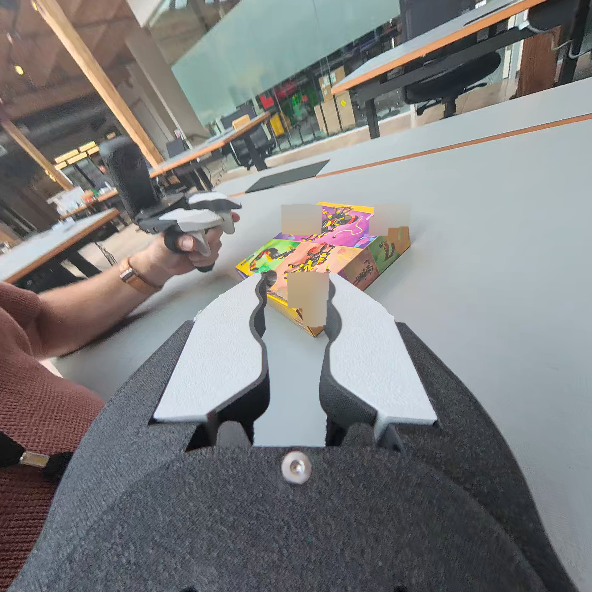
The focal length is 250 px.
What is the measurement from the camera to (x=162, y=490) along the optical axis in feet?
0.151

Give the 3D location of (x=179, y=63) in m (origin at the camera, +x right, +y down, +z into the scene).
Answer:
(-1.991, -3.969, 4.249)

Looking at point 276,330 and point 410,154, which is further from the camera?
point 410,154

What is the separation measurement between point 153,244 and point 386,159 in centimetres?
45.3

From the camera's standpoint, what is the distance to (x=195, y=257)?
1.223 feet

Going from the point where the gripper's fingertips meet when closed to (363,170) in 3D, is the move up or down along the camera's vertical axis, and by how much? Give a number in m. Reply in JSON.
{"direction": "up", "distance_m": 0.242}

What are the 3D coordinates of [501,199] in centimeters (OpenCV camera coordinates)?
(23.0, -10.7, 27.8)

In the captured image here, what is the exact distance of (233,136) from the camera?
2252 mm

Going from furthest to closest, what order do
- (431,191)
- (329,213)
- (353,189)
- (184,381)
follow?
(353,189) → (431,191) → (329,213) → (184,381)

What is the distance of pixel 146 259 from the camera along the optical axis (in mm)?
382

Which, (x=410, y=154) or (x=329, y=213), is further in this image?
(x=410, y=154)

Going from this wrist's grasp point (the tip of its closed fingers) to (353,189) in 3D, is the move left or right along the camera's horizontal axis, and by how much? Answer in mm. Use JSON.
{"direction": "right", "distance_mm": 107}

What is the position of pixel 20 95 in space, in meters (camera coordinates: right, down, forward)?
(-5.470, -3.984, 4.926)

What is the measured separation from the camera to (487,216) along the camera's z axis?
26.8cm

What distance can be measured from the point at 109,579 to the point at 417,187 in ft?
1.451

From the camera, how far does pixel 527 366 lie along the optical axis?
158mm

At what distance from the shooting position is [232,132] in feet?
7.983

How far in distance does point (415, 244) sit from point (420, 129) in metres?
0.418

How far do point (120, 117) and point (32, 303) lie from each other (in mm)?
5028

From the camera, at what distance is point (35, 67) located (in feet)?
15.320

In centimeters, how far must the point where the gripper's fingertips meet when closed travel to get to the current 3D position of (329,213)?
20.6

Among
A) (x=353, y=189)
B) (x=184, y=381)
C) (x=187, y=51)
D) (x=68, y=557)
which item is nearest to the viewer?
(x=68, y=557)

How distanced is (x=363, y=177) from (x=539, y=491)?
48.2cm

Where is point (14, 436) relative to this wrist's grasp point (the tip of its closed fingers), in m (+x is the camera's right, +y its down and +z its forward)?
(-0.213, 0.116, 0.045)

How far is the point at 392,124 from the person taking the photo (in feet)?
10.455

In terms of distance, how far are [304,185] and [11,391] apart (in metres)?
0.562

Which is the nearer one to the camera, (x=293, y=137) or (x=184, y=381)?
(x=184, y=381)
